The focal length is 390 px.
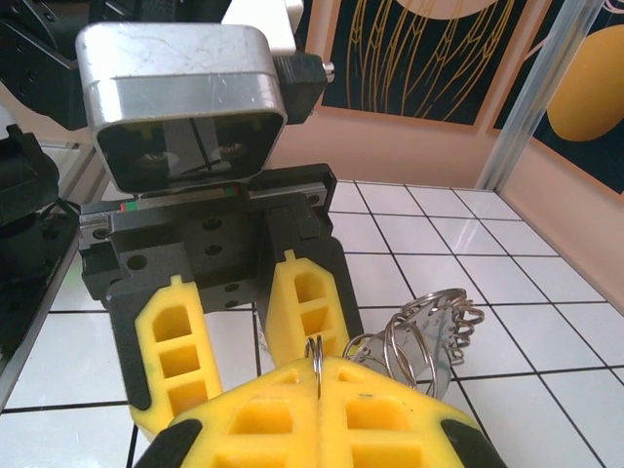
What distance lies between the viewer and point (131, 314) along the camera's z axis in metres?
0.116

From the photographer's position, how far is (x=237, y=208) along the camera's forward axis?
0.142m

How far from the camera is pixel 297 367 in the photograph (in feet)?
0.275

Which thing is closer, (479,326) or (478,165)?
(479,326)

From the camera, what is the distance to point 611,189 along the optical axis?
0.588 metres

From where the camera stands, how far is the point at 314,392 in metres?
0.073

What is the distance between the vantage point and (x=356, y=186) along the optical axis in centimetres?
68.9

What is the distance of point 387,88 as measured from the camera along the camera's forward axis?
0.672m

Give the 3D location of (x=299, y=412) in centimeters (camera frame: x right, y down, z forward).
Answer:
(-0.2, 3.0, 6.7)

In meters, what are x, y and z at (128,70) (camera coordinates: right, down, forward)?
(-0.037, -0.034, 0.077)

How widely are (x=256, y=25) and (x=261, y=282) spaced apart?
101 mm

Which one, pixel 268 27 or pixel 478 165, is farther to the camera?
pixel 478 165

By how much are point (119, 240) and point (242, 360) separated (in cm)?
26.6

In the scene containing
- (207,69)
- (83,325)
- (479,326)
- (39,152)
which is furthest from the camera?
(479,326)

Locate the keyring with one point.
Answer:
(317,351)

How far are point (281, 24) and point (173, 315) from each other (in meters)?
0.089

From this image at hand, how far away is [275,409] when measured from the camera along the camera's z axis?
0.071m

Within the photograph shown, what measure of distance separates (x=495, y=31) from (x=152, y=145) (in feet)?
2.405
